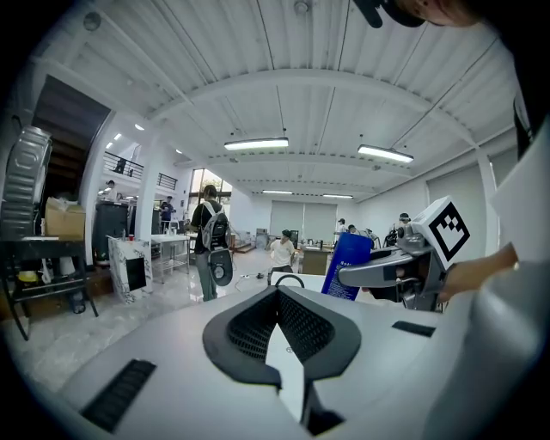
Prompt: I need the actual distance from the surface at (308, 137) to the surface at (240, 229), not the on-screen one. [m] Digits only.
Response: 3.868

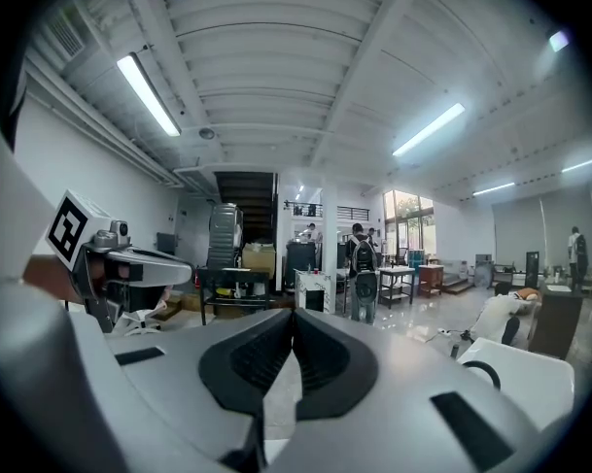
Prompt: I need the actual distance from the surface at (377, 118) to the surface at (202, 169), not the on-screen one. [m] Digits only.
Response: 3.092

